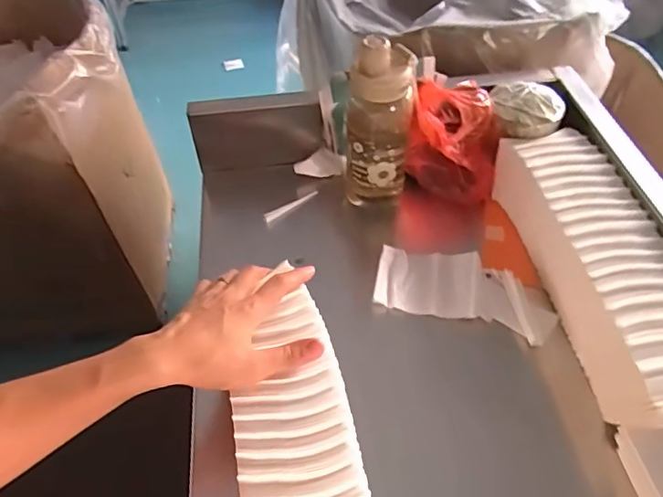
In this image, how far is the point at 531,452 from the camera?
52.5 centimetres

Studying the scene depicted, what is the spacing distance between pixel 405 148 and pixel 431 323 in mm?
245

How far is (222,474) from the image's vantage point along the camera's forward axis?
539mm

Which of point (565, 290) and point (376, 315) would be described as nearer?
point (565, 290)

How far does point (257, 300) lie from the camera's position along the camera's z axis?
1.514 feet

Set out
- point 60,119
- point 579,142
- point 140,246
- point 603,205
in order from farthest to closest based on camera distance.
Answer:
point 140,246 > point 60,119 > point 579,142 > point 603,205

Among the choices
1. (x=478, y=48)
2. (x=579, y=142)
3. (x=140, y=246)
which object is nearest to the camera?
(x=579, y=142)

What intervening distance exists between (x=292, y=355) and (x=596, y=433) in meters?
0.312

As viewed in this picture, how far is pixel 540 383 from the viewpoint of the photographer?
0.548 meters

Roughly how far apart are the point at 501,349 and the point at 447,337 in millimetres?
58

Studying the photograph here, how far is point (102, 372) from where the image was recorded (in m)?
0.393

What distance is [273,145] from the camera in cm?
79.1

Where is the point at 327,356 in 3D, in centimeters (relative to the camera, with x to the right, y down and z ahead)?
(-0.4, 9.6, 46.3)

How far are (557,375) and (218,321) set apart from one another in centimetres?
35.6

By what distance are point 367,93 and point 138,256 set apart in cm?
119.8

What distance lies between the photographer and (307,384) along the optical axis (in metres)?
0.446

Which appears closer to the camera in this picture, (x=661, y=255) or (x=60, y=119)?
(x=661, y=255)

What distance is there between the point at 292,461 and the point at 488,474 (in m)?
0.235

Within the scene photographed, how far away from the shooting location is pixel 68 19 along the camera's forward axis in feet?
4.662

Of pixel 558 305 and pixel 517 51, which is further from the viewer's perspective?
pixel 517 51

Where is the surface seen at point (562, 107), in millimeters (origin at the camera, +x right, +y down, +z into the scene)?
(295, -180, 670)

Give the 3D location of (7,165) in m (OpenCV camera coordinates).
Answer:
(-0.643, -0.164, 1.040)

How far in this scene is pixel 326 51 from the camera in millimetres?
1164
